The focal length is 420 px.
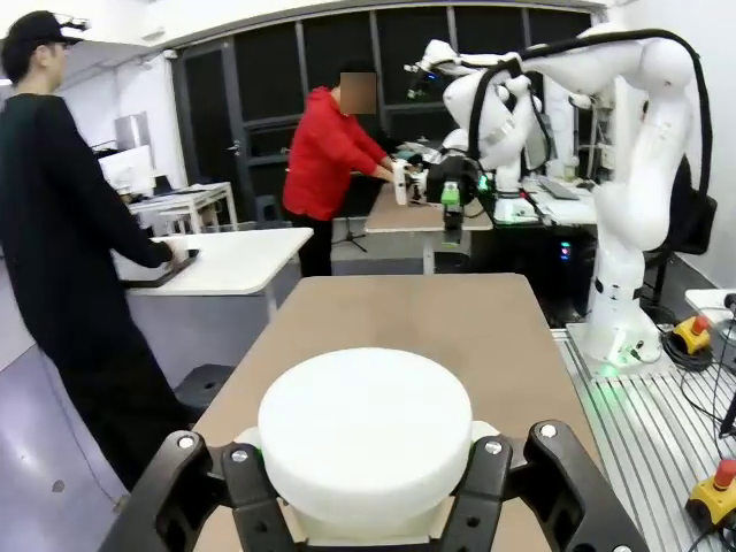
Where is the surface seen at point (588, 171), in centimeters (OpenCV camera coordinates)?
(257.6, -129.2, 424.8)

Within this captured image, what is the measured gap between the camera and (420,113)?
438.0cm

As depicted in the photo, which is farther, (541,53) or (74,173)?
(74,173)

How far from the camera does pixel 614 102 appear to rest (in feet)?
12.418

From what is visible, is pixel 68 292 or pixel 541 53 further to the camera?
pixel 68 292

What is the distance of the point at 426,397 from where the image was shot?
0.313ft

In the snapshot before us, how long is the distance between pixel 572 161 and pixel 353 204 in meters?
2.603

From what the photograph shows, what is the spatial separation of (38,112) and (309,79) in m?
4.125

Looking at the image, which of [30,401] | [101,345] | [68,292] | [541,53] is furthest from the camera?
[30,401]

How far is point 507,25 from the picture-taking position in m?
3.786

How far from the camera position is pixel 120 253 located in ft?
3.263

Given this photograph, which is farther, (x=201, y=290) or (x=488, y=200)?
(x=488, y=200)

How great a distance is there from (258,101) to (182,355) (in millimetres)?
3344

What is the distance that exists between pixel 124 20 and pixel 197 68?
121.5 cm

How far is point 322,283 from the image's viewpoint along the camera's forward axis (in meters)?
1.080

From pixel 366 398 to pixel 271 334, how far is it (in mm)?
784

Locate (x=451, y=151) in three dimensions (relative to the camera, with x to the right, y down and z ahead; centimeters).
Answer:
(15.4, -23.9, 71.7)

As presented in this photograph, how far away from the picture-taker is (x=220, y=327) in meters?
2.920

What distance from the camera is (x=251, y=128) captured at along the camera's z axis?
4.735 metres

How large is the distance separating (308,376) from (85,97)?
624.9 centimetres

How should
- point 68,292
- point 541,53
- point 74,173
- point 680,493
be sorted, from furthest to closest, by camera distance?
point 68,292 > point 74,173 > point 541,53 > point 680,493

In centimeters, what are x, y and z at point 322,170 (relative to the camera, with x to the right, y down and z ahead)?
(-22.6, -58.2, 209.6)

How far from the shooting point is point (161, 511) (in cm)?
7.6
